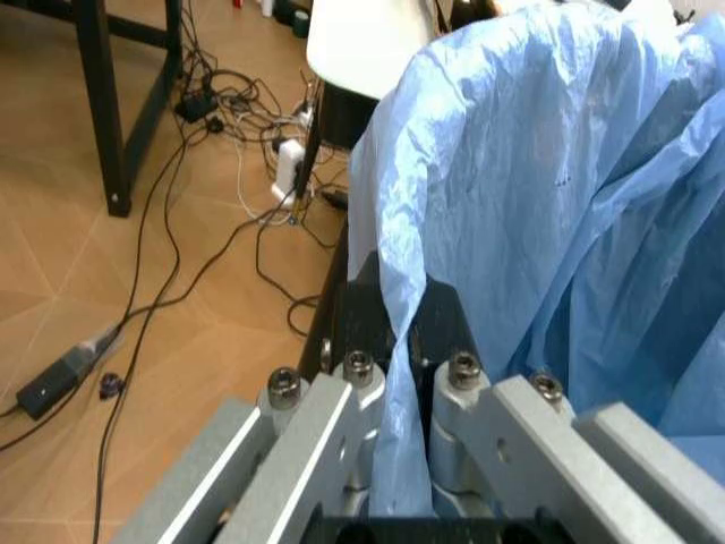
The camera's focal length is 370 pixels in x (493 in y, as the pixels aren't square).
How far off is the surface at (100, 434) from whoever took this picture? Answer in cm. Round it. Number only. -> 79
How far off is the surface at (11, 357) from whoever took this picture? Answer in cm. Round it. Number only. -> 82
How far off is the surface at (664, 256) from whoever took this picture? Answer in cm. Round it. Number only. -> 17
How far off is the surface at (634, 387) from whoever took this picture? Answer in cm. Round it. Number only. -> 19
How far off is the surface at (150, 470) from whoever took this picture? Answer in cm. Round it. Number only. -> 78
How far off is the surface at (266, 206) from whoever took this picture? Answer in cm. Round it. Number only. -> 132
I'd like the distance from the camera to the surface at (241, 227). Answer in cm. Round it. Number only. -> 123
